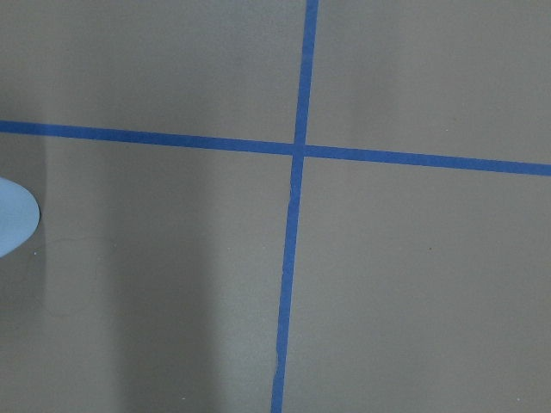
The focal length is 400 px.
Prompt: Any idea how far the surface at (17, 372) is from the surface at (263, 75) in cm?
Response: From the surface at (17, 372) to the surface at (263, 75) it is 34.8 centimetres.

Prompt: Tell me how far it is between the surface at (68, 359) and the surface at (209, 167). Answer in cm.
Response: The real-world distance between the surface at (68, 359) and the surface at (209, 167) is approximately 21.7 centimetres.

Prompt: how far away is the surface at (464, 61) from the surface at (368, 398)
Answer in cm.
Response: A string stretched from the surface at (368, 398) to the surface at (464, 61) would measure 31.8 centimetres.

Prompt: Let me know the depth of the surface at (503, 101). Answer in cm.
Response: The photo places the surface at (503, 101) at a depth of 34.8 centimetres.

